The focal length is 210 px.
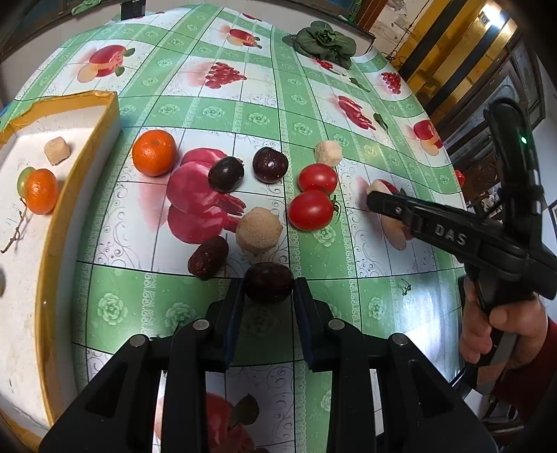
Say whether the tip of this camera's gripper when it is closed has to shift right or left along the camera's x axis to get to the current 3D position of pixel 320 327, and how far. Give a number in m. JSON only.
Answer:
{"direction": "right", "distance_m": 0.021}

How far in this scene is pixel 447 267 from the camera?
0.709ft

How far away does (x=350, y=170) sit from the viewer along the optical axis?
220mm

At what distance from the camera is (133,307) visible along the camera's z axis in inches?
4.30

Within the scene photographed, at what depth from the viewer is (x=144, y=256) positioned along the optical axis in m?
0.125

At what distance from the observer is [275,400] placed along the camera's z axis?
10.9 centimetres

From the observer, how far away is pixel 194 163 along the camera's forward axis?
0.542 feet

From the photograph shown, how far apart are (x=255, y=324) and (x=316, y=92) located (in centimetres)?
32.4

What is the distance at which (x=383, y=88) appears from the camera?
0.394 metres

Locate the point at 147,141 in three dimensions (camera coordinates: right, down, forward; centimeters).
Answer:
(-8.7, -6.2, 12.8)

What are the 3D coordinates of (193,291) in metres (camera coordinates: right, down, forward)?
(-0.047, 0.040, 0.126)

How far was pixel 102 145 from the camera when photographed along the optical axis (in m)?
0.122

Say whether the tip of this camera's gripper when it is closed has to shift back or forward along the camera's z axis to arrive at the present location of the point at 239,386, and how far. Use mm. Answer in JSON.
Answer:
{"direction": "back", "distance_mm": 22}

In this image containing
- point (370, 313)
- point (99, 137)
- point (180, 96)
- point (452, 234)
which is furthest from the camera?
point (180, 96)

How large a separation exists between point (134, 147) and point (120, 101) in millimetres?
125

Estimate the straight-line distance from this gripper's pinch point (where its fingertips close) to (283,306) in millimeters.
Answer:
23

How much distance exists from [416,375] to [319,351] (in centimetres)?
3.9

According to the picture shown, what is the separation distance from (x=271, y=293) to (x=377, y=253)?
125 mm

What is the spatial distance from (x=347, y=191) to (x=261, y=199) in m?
0.094

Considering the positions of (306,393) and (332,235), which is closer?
(306,393)

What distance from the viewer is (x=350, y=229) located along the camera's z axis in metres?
0.185

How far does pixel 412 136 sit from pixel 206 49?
425 mm

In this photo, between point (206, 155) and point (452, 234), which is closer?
point (452, 234)

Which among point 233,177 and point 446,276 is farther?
point 446,276

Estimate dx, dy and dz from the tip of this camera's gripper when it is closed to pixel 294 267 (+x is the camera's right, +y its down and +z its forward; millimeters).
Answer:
(20, -7, 24)

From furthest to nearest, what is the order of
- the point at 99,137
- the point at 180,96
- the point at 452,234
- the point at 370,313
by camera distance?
the point at 180,96 → the point at 370,313 → the point at 99,137 → the point at 452,234

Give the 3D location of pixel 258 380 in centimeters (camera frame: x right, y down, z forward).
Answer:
(-0.6, 9.8, 11.3)
